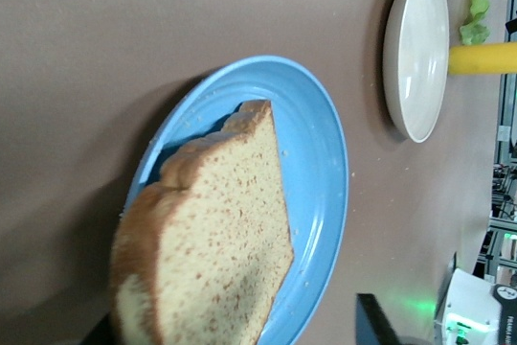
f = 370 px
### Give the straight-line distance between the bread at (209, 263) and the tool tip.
About 0.03 m

